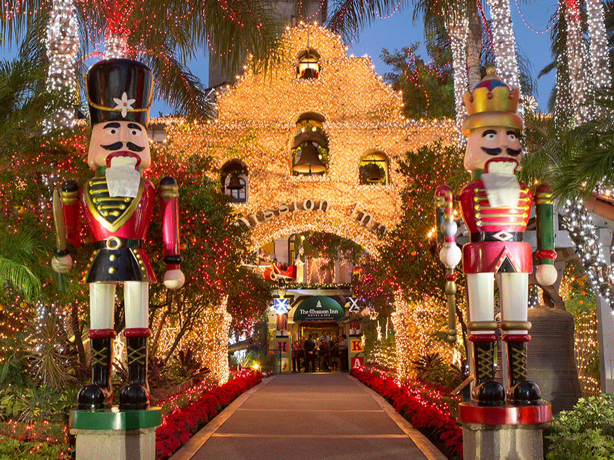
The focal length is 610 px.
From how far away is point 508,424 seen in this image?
475 cm

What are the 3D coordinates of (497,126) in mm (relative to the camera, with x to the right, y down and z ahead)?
(1636, -891, 5219)

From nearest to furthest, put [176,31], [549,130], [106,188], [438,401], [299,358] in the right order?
[106,188] < [549,130] < [438,401] < [176,31] < [299,358]

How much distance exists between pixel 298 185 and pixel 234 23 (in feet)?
14.4

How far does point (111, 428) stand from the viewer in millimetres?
4836

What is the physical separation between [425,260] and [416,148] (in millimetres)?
3655

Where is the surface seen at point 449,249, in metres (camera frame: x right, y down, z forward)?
(1.20, 0.16, 5.13)

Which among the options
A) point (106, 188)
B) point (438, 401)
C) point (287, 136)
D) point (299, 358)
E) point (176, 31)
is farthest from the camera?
point (299, 358)

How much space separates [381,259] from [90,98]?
259 inches

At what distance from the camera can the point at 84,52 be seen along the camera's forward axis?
11.8 meters

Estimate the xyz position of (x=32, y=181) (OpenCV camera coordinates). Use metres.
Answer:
(-3.31, -0.59, 7.33)

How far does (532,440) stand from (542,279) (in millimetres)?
1318

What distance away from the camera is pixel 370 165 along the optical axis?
14.7m

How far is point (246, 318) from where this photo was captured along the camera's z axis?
1933 cm

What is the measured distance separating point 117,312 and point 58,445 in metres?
2.99

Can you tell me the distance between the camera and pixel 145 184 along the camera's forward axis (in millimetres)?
5316

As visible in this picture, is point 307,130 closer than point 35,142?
No

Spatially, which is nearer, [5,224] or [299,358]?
[5,224]

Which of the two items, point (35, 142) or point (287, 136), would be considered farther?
point (287, 136)

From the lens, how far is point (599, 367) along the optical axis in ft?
32.7

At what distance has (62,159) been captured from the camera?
721 centimetres

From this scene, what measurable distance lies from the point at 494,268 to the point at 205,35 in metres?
6.64

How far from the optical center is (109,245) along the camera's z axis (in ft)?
16.7
